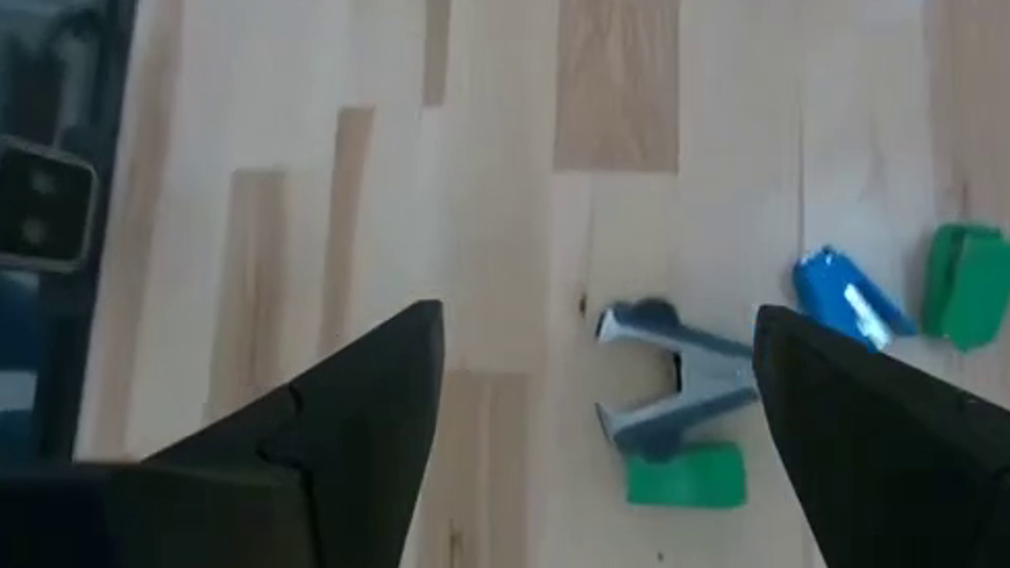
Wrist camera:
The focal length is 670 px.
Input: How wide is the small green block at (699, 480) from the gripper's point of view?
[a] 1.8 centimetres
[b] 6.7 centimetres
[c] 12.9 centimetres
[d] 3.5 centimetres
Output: a
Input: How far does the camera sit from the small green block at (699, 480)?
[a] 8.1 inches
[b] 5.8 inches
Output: a
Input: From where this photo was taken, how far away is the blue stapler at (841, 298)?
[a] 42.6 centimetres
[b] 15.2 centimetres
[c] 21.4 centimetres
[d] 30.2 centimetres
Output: c
